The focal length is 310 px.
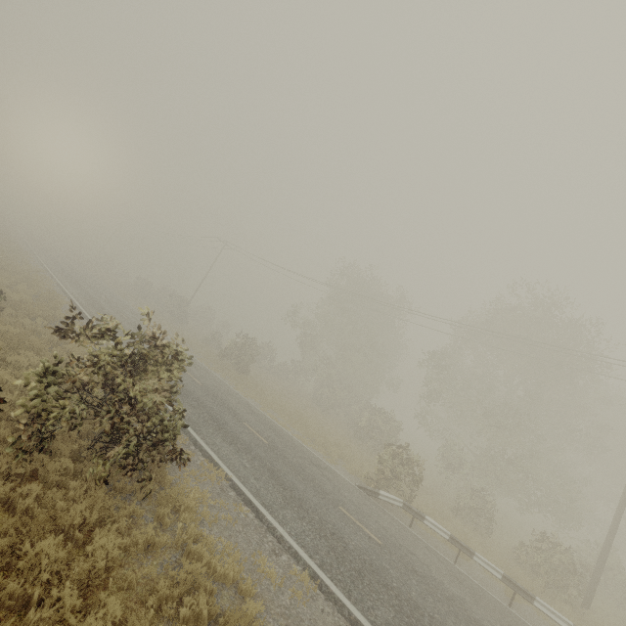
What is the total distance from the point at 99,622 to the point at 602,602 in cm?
2423

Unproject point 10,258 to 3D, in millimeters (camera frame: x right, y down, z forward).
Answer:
(-23817, -4271, 24625)

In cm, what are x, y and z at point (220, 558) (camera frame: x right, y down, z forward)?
(-195, 519, 660)

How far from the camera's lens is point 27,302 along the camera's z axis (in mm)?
16109

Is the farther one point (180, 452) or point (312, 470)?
point (312, 470)

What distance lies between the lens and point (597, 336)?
853 inches

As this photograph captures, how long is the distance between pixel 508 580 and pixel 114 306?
30.8 m

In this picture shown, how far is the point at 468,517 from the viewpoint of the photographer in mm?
18422

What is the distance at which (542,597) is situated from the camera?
13320mm

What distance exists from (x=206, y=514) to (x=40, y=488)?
136 inches

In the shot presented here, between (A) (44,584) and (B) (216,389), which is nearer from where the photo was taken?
(A) (44,584)

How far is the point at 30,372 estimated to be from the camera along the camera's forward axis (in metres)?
6.29

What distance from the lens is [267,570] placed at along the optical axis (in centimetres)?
693

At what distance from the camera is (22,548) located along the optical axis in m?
4.42

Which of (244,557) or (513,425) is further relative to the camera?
(513,425)

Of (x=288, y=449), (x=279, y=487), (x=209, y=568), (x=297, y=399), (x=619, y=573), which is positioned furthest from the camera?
(x=297, y=399)

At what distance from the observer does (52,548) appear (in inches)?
182

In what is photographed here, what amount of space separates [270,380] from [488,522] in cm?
2213

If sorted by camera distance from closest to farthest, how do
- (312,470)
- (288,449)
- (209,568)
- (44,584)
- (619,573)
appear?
(44,584) < (209,568) < (312,470) < (288,449) < (619,573)

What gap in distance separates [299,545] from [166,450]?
14.0 ft

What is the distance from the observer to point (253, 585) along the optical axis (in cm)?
635

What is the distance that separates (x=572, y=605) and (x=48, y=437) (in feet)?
69.2
